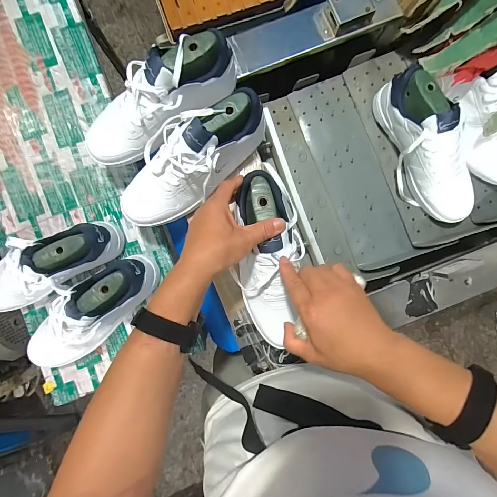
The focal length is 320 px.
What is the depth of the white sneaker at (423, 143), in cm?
56.5
